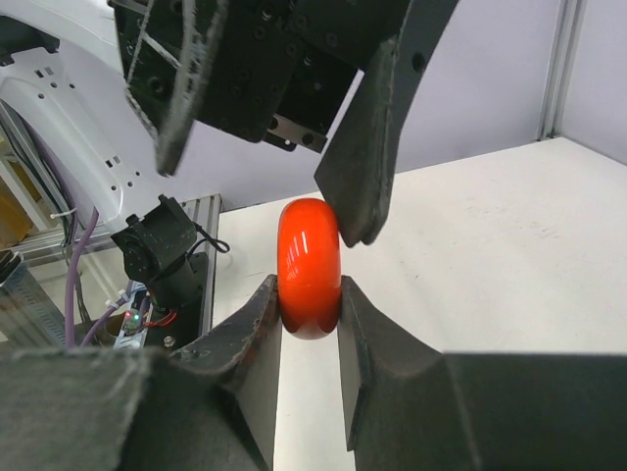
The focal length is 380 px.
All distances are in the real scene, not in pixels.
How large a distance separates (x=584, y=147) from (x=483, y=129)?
19.0 centimetres

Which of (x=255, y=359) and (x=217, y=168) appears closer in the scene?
(x=255, y=359)

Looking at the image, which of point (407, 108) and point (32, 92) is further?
point (32, 92)

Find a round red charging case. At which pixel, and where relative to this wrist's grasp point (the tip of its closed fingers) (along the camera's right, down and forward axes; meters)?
(310, 265), offset (0.000, -0.010, -0.038)

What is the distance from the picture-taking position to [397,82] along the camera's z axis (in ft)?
0.45

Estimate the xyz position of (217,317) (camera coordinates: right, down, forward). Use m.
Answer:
(-0.128, 0.103, 0.497)

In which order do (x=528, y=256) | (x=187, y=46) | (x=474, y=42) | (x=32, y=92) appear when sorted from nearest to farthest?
(x=187, y=46)
(x=32, y=92)
(x=528, y=256)
(x=474, y=42)

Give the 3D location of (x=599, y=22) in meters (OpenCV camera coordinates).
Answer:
(0.494, -0.375, 0.658)

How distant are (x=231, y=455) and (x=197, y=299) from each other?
48.0cm

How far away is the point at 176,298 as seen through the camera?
1.633 feet

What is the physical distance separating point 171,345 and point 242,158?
425mm

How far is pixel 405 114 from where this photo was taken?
139mm

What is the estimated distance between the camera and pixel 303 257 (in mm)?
112

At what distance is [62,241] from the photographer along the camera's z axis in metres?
0.73

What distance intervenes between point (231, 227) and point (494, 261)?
42.5 centimetres

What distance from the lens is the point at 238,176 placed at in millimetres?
787

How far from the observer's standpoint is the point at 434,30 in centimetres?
15.1

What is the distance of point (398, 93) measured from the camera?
0.451 ft
